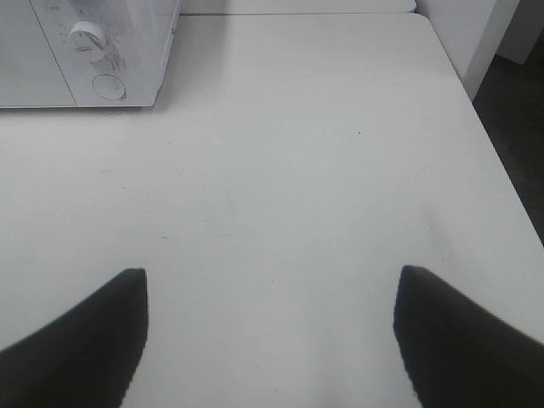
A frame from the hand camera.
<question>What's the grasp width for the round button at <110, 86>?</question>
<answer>The round button at <110, 86>: about 3.7 centimeters.</answer>
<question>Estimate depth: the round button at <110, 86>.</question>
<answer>The round button at <110, 86> sits about 49.1 centimeters away.</answer>
